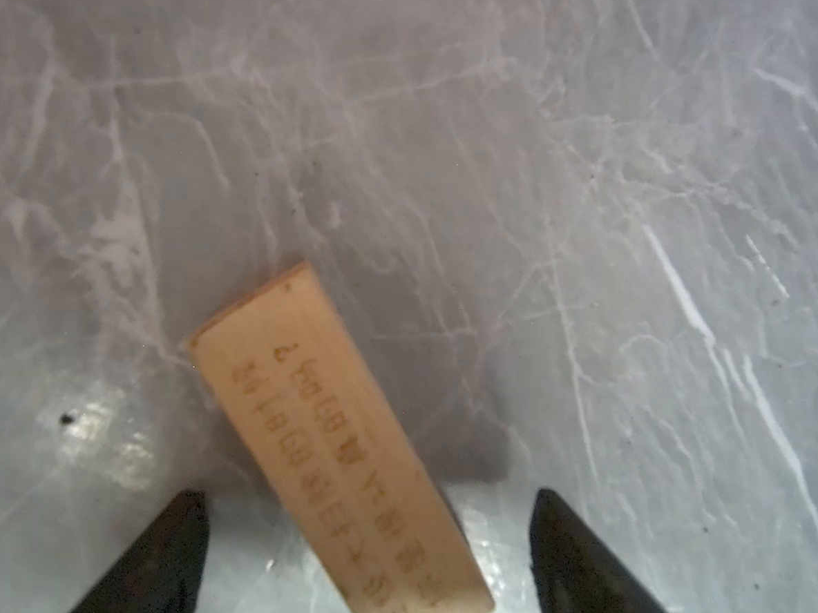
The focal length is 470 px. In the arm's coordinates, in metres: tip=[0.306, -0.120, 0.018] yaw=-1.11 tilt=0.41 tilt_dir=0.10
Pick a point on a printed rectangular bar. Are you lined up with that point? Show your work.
Printed rectangular bar: pixel (282, 368)
Spot straight below the gripper: (366, 519)
Error right in the image ~ -0.016 m
Error up in the image ~ 0.033 m
Image right, in the arm's axes = (cos(yaw), sin(yaw)) = (cos(-1.11), sin(-1.11)) = (0.445, -0.896)
Image up, in the arm's axes = (-sin(yaw), cos(yaw)) = (0.896, 0.445)
Move = error right * image right + error up * image up = -0.016 * (0.445, -0.896) + 0.033 * (0.896, 0.445) = (0.022, 0.029) m
Goal = tip + move = (0.306, -0.120) + (0.022, 0.029) = (0.328, -0.091) m
Length of the move = sqrt(0.022**2 + 0.029**2) = 0.036 m
Lined up (within 0.02 m)? 0.036 >= 0.02, so no
